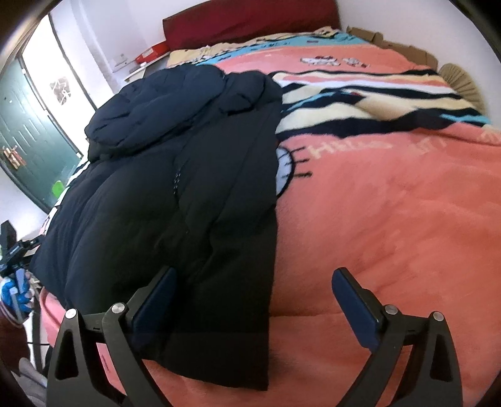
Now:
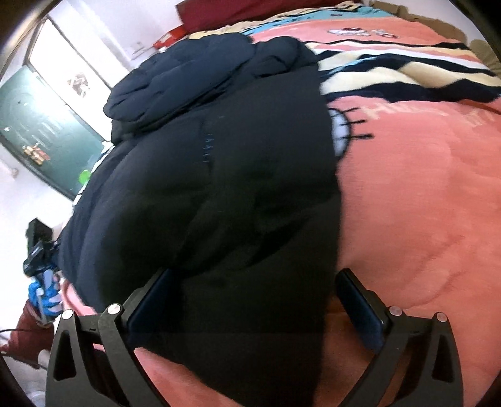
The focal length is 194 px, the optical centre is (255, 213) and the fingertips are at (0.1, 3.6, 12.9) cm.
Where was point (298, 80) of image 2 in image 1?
[256, 124]
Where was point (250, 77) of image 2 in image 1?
[217, 112]
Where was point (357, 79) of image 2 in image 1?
[312, 116]
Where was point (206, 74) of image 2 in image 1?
[180, 108]
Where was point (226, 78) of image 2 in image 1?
[196, 112]
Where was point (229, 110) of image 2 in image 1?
[196, 147]
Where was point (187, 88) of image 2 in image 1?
[162, 121]
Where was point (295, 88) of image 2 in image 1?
[251, 130]
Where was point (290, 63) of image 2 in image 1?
[254, 100]
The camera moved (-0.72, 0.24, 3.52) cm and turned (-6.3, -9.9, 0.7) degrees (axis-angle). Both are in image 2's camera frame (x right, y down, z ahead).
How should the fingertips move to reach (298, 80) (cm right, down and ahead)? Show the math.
Same point in image 1: (256, 124)
Lens distortion: too large to triangulate
Depth ≈ 16.3 cm
Right of the camera ≈ 4.5 cm
Down from the camera ≈ -13.9 cm
Offset = (right, down, depth) - fingertips = (4.5, -13.9, 16.3) - (0.1, 3.6, 12.9) = (4.4, -17.5, 3.4) cm
Between the fingers? no
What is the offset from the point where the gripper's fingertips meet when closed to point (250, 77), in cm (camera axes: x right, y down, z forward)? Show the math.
Same point in image 1: (217, 112)
Lens distortion: too large to triangulate
Depth ≈ 21.3 cm
Right of the camera ≈ -0.7 cm
Down from the camera ≈ -18.3 cm
Offset = (right, down, depth) - fingertips = (-0.7, -18.3, 21.3) - (0.1, 3.6, 12.9) = (-0.8, -21.9, 8.4) cm
Between the fingers? no
